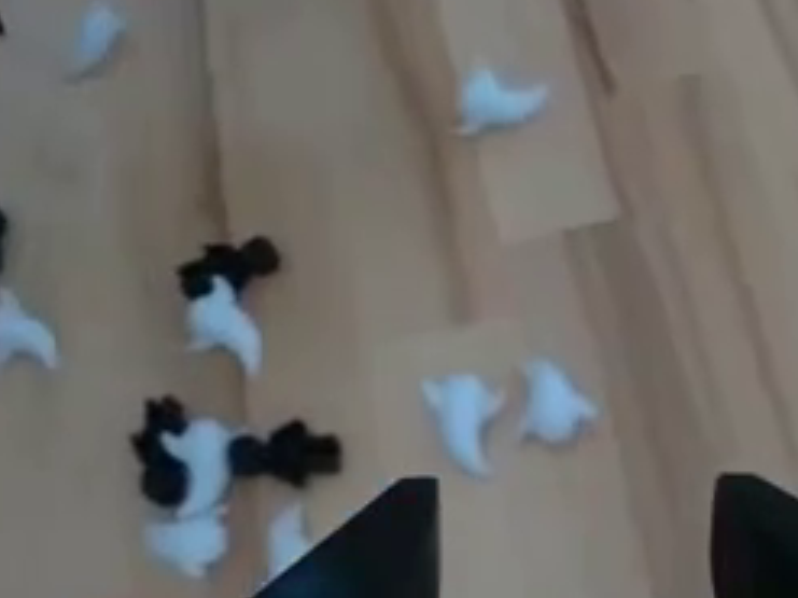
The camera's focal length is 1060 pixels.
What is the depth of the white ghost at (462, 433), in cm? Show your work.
Physical size ≈ 3.0 cm
Opposite edges: (462, 376), (462, 470)
Apparent size = 470 − 376 = 94 px
Distance from the camera = focal length × physical size ÷ apparent size = 1060 × 3.0 ÷ 94 = 33.8 cm
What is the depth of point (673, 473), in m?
0.316
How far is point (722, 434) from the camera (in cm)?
31.9
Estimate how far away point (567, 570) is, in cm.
30.8
